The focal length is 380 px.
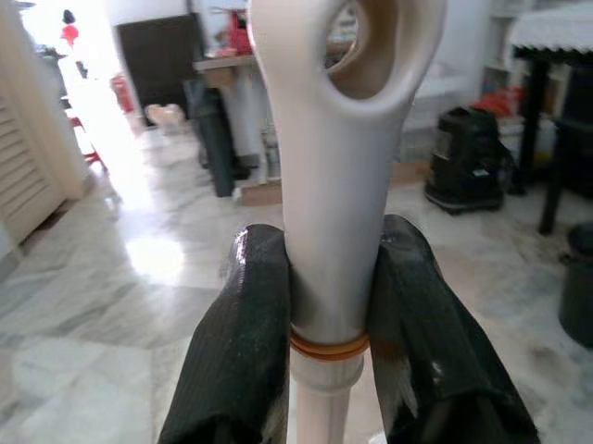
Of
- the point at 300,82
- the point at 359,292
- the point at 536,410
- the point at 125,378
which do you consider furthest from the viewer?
the point at 125,378

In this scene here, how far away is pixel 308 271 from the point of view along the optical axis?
0.262 feet

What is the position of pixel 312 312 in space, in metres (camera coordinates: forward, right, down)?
(0.086, 0.003, 0.021)

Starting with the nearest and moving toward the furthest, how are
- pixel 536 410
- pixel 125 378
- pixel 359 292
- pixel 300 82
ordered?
pixel 300 82 → pixel 359 292 → pixel 536 410 → pixel 125 378

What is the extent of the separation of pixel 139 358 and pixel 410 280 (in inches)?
48.63

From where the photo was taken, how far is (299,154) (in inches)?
2.63

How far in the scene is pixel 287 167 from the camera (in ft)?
0.233

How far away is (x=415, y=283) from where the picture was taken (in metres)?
0.069

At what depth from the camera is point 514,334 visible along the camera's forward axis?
3.399 ft

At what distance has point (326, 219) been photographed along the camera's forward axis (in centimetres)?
7.1

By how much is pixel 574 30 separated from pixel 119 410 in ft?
5.800

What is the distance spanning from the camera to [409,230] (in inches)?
3.63

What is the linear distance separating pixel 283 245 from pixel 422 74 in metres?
0.043

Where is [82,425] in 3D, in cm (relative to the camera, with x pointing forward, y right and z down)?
(95.6, -56.0, 52.3)

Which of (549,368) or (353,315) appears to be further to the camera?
(549,368)

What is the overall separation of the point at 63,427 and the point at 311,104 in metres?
1.213

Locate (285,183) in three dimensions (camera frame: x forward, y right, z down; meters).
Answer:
(0.074, -0.003, -0.007)

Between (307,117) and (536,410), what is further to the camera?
(536,410)

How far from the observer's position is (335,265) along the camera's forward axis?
0.077 meters

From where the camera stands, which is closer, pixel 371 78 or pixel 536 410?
pixel 371 78

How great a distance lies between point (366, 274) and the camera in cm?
8.2
